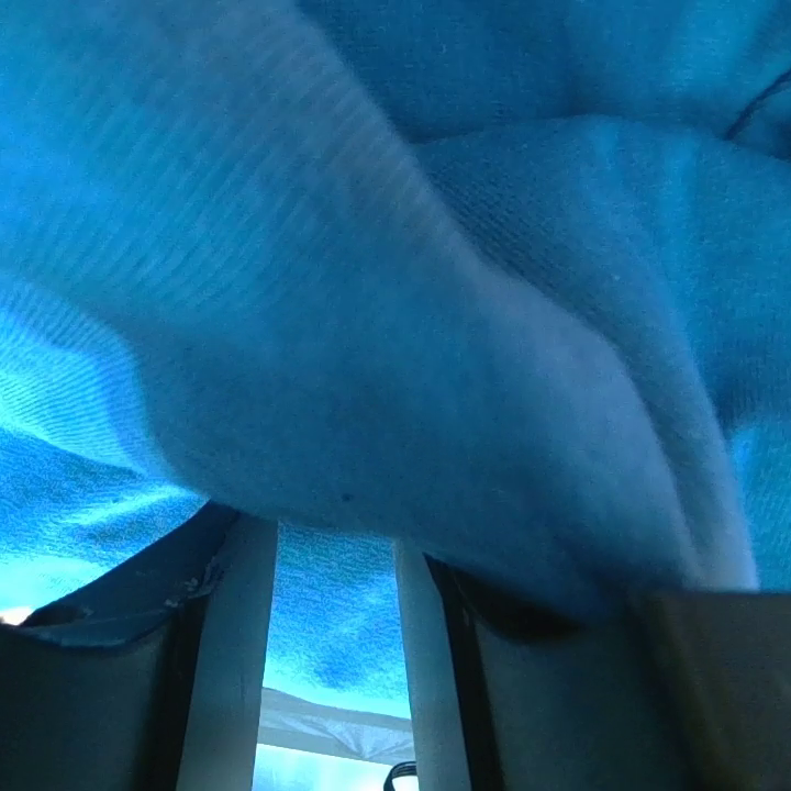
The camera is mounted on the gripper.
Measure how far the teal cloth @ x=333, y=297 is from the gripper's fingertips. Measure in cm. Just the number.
6.9

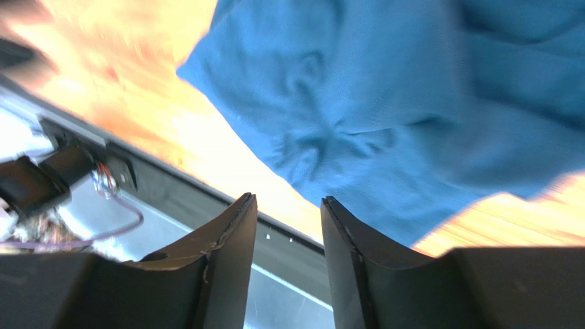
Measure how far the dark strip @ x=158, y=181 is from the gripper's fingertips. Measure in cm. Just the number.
37.0

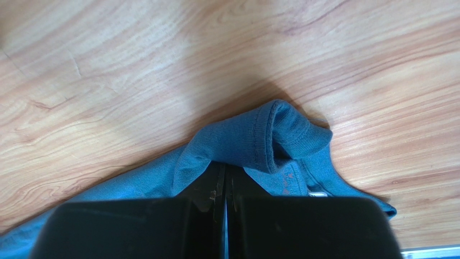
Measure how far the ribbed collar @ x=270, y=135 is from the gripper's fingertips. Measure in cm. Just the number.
5.6

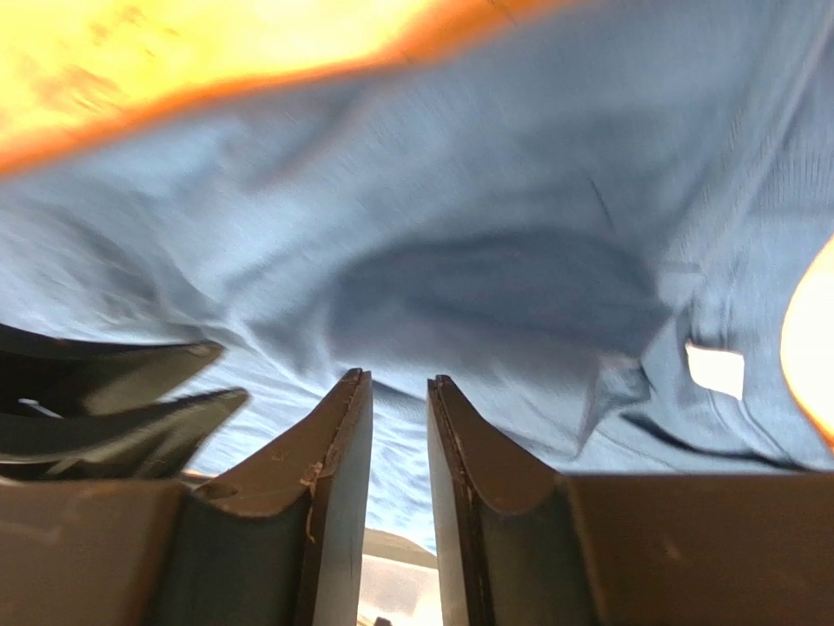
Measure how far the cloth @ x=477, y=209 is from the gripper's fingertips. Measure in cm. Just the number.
6.1

